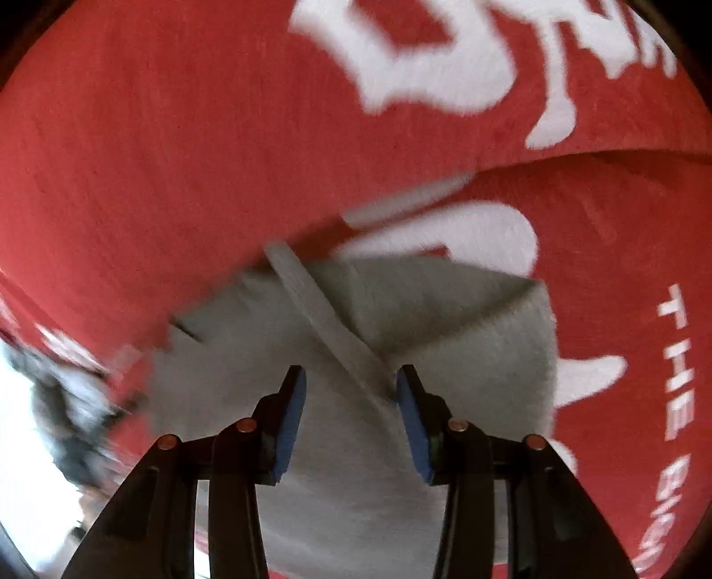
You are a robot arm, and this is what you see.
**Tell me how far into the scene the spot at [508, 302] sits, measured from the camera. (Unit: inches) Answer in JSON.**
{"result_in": 5.1}

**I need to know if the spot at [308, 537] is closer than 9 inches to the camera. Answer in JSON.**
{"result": true}

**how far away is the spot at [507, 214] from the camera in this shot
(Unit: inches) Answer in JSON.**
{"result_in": 5.3}

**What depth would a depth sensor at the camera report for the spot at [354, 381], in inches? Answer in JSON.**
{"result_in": 6.0}

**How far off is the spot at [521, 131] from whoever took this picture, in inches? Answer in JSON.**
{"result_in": 4.0}

